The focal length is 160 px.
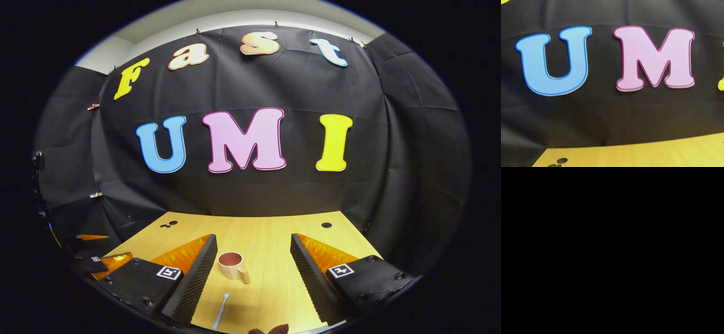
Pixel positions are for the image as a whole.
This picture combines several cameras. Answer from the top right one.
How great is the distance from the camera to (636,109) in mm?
717

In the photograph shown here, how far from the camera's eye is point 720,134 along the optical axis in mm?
757

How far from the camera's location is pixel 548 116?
707mm

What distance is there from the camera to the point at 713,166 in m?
0.47

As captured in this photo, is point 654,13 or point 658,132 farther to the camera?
point 658,132

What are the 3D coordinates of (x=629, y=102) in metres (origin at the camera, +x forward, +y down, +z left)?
(0.710, 0.093, -0.075)

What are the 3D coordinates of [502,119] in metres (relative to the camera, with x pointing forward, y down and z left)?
(0.669, 0.162, 0.571)

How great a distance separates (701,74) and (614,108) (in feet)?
1.49

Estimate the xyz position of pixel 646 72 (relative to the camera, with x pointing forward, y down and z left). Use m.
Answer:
(0.687, -0.057, -0.146)

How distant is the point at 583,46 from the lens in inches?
26.15

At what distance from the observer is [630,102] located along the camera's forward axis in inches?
27.97

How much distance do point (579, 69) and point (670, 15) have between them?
1.611 feet

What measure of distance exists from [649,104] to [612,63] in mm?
266

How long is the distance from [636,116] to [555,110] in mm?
381

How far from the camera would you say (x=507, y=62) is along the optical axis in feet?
2.13

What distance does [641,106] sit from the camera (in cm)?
71.5

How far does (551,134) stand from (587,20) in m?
0.62

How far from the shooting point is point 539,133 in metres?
0.72

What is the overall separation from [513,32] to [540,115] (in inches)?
19.15
